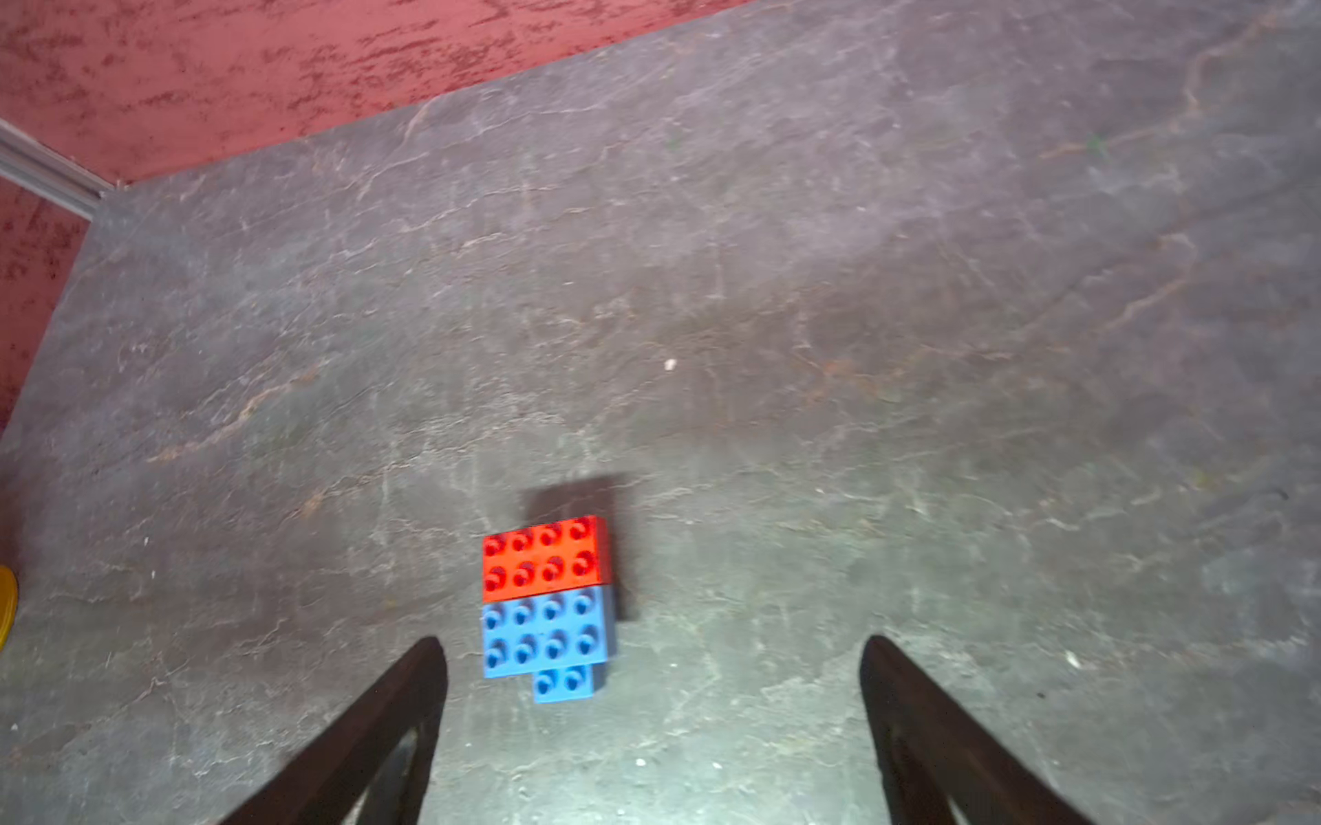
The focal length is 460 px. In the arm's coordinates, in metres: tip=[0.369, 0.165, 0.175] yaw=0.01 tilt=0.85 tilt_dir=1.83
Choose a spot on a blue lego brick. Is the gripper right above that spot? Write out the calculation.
Blue lego brick: at (552, 631)
Spot straight below the gripper: (736, 618)
Error right in the image ≈ -0.085 m
Error up in the image ≈ -0.006 m
Image right, in the arm's axes = (cos(yaw), sin(yaw)) = (cos(0.01), sin(0.01)) = (1.000, 0.010)
Image up, in the arm's axes = (-sin(yaw), cos(yaw)) = (-0.010, 1.000)
Move = error right × image right + error up × image up = -0.085 × (1.000, 0.010) + (-0.006) × (-0.010, 1.000) = (-0.085, -0.007) m
Target = tip + move = (0.369, 0.165) + (-0.085, -0.007) = (0.284, 0.158) m
Length of the move = √((-0.085)² + (-0.007)²) = 0.085 m
Lined up (within 0.02 m)? 0.085 ≥ 0.02, so no
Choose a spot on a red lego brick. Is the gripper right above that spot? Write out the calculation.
Red lego brick: at (552, 557)
Spot straight below the gripper: (736, 618)
Error right in the image ≈ -0.088 m
Error up in the image ≈ 0.026 m
Image right, in the arm's axes = (cos(yaw), sin(yaw)) = (cos(0.01), sin(0.01)) = (1.000, 0.010)
Image up, in the arm's axes = (-sin(yaw), cos(yaw)) = (-0.010, 1.000)
Move = error right × image right + error up × image up = -0.088 × (1.000, 0.010) + 0.026 × (-0.010, 1.000) = (-0.088, 0.025) m
Target = tip + move = (0.369, 0.165) + (-0.088, 0.025) = (0.281, 0.190) m
Length of the move = √((-0.088)² + 0.025²) = 0.091 m
Lined up (within 0.02 m)? 0.091 ≥ 0.02, so no
